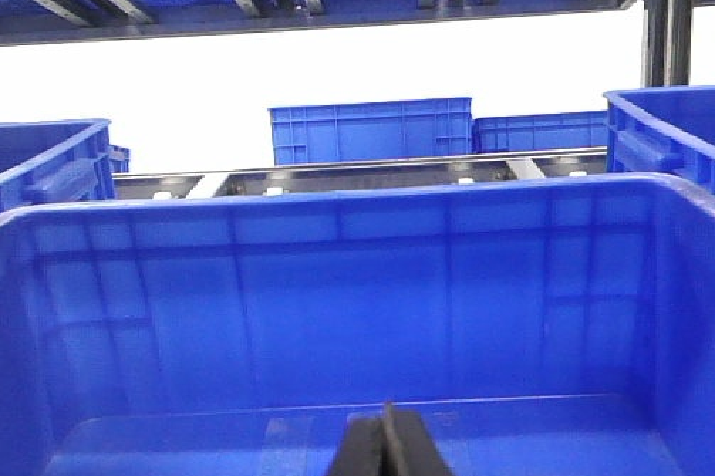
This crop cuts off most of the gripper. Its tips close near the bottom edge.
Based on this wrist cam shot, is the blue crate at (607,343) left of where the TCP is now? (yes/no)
no
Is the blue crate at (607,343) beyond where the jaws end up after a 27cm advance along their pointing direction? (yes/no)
yes
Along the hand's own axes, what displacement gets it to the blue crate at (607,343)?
15.9cm to the right; 14.3cm down; 34.3cm forward
